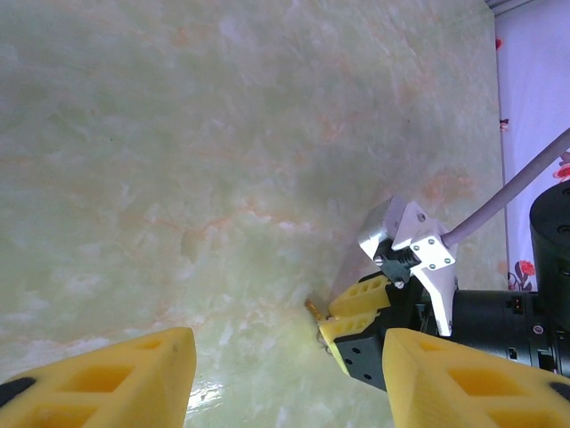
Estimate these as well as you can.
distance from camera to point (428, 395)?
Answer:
Approx. 6.6 centimetres.
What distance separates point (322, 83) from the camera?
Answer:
Approx. 31.7 centimetres.
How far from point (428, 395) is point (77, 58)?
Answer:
Approx. 21.3 centimetres.
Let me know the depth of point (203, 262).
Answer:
Approx. 22.5 centimetres.
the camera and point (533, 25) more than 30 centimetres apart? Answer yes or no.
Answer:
Yes.
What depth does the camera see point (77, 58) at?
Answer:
Approx. 18.2 centimetres.
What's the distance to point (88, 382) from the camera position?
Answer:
Approx. 7.1 centimetres.
